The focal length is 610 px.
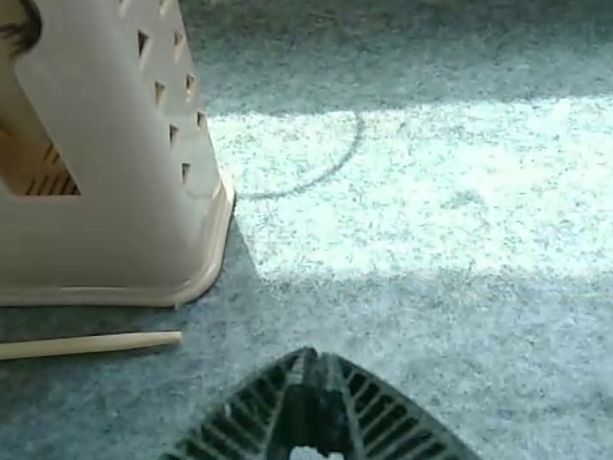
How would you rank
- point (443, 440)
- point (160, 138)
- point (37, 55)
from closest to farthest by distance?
point (443, 440)
point (37, 55)
point (160, 138)

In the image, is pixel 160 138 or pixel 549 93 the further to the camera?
pixel 549 93

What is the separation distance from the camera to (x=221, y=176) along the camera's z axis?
26.5 cm

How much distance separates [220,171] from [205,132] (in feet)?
0.13

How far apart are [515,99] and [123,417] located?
22.6 centimetres

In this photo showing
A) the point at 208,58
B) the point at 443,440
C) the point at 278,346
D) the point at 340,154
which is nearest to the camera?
the point at 443,440

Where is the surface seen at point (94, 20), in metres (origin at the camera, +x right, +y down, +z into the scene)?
(-0.049, -0.049, 0.149)

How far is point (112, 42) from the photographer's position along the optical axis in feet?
0.51

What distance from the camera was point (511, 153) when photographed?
0.27 metres

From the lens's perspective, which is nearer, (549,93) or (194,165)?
(194,165)

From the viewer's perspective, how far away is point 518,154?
10.59 inches

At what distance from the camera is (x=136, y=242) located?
20.7cm

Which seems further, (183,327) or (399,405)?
(183,327)

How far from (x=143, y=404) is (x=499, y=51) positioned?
0.815 ft

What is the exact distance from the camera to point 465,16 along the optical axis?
13.66 inches

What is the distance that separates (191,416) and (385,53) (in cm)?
21.8

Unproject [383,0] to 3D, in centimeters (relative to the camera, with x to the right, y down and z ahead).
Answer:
(4.6, -13.6, 36.5)

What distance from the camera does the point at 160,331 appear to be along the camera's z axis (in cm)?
22.3

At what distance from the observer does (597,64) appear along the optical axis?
0.31 meters

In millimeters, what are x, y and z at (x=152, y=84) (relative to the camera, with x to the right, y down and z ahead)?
(-43, -41, 179)

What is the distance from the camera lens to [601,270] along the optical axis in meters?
0.22

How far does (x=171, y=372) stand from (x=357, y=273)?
0.250ft

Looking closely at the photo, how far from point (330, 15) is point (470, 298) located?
0.21m
